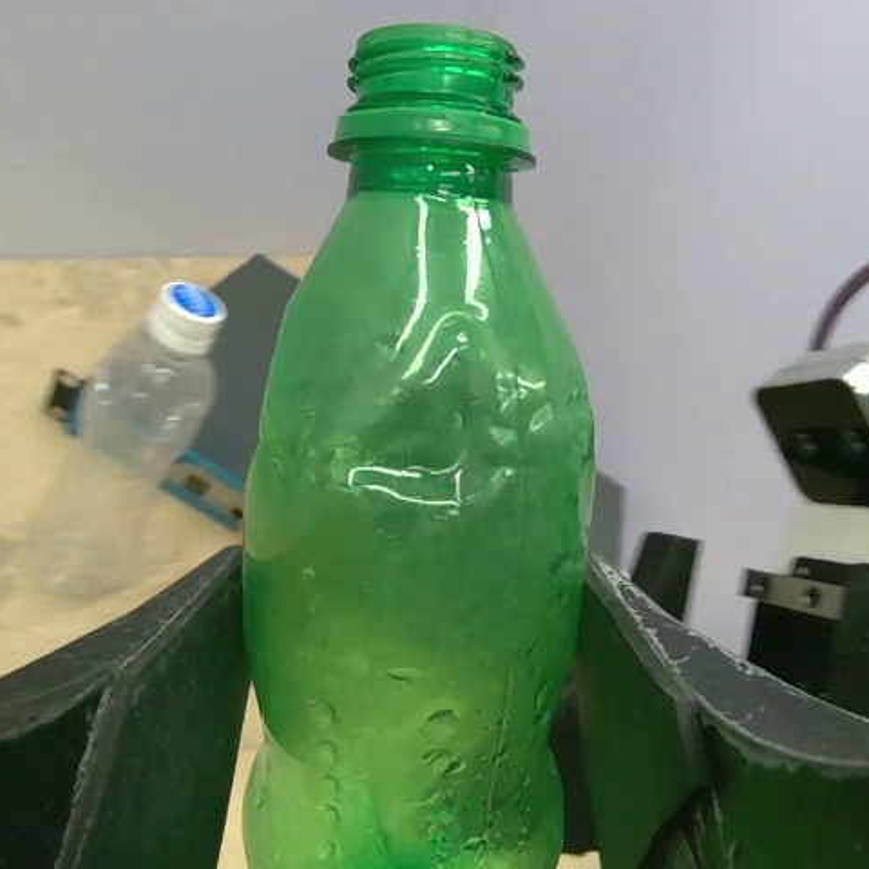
In a horizontally mirrored copy of this shot, the bottle at <420, 478> sits on which side of the white cap at <187, 315>, right or left? Left
Treating the image as a 2D array with row 0 at the bottom, is the white cap at <187, 315> in a higher-numbered row than the bottle at <420, 478>? Yes
If this photo were turned upside down, which would then appear lower in it: the white cap at <187, 315> or the bottle at <420, 478>? The white cap
To tow the bottle at <420, 478> over to the white cap at <187, 315>, which way should the robot drag it, right or left? Left
